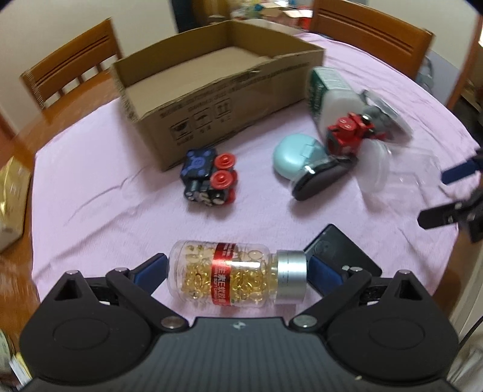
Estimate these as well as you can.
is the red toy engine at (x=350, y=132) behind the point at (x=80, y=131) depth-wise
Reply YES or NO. NO
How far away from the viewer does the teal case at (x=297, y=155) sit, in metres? 0.206 m
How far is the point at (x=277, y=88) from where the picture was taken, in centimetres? 23.6 cm
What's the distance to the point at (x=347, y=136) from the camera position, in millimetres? 193 mm
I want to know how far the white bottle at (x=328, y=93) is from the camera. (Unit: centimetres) 20.1 cm
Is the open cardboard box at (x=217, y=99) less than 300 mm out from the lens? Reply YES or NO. YES
